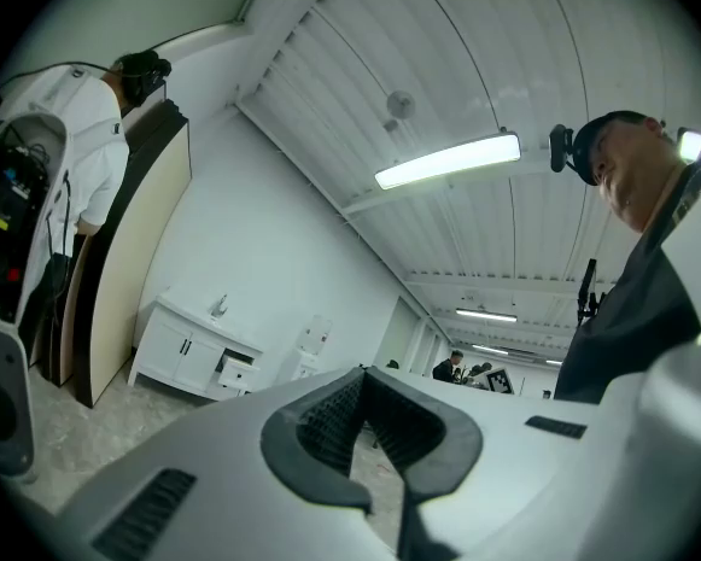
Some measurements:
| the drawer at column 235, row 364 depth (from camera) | 1.28 m |
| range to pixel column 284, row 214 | 2.18 m |
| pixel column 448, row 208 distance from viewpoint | 1.92 m |
